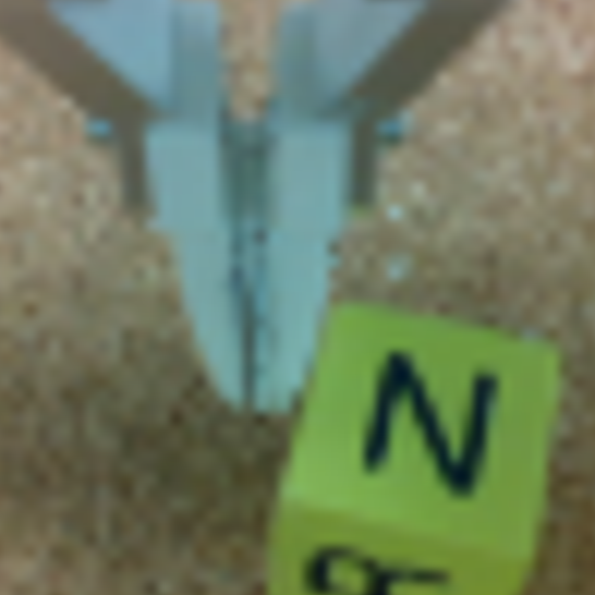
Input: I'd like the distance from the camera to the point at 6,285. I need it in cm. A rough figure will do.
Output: 23 cm
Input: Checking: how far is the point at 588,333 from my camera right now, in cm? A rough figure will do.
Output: 23 cm
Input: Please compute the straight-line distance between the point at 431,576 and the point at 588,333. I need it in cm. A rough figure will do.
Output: 7 cm
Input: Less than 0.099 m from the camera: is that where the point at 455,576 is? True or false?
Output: false
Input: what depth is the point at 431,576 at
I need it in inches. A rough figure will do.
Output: 7 in
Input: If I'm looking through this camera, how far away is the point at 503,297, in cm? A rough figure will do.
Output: 23 cm
